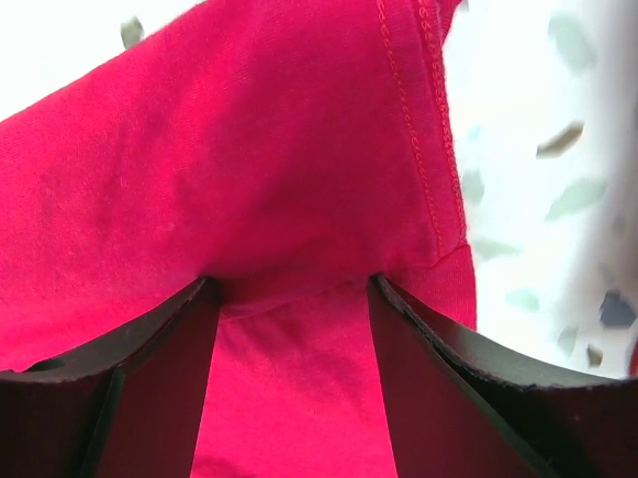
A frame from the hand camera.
How far ahead along the tool axis is the crimson cloth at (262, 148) from the TCP?
[A] 17.6 centimeters
[B] 8.0 centimeters
[C] 1.7 centimeters
[D] 3.7 centimeters

C

How far left/right must the TCP travel to sit in line with the crimson cloth? Give it in centimeters.

Left by 0.8 centimeters

